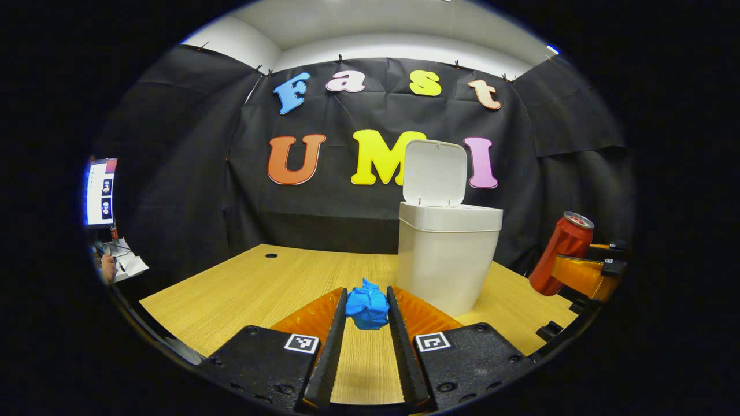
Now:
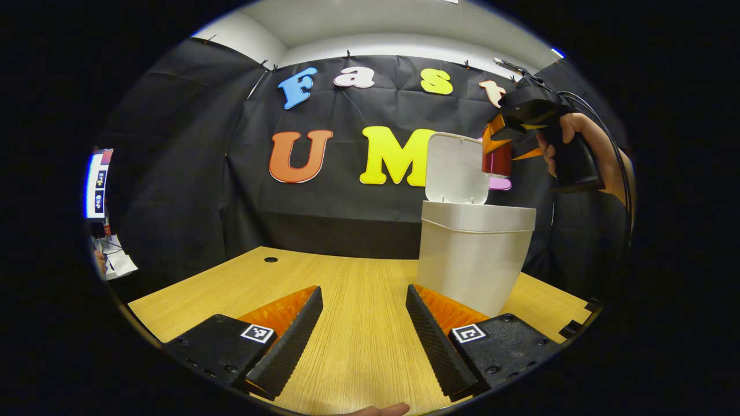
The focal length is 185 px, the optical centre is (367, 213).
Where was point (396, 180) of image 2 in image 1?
[385, 181]
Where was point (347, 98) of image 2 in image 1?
[339, 103]
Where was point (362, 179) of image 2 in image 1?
[353, 180]
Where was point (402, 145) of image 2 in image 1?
[390, 148]
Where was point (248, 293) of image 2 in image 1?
[251, 284]
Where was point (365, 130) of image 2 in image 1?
[356, 134]
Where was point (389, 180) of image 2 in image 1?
[379, 181]
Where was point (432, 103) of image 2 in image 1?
[420, 105]
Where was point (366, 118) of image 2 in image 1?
[357, 122]
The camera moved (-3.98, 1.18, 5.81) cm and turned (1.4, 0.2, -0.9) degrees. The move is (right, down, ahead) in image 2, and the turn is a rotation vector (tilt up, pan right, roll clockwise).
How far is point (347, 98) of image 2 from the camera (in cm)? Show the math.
Same point in image 1: (339, 103)
Lens distortion: too large to triangulate
Depth by eye ≈ 71.6 cm
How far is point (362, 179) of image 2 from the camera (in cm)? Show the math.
Same point in image 1: (353, 180)
Lens distortion: small
Without the rotation = (353, 180) rotated by (-1.4, -0.2, 0.9) degrees = (353, 184)
Disparity in x = 353 − 362 = -9 px, too small to triangulate
Depth by eye ≈ 71.9 cm
